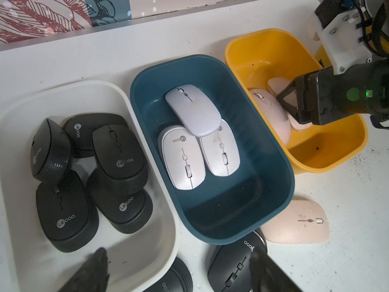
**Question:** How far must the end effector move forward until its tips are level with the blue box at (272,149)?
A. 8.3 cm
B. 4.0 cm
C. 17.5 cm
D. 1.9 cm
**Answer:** C

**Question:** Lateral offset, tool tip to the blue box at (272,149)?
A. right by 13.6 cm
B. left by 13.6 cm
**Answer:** A

